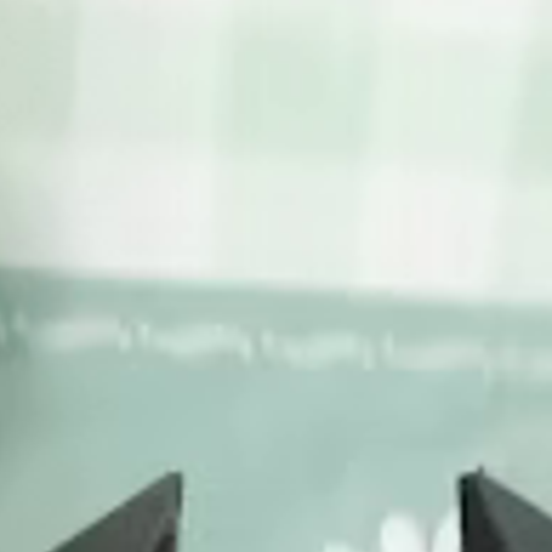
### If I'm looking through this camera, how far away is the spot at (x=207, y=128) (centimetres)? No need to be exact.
37

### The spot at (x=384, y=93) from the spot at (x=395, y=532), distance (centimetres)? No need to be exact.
14

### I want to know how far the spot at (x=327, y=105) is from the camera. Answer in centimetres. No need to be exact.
37

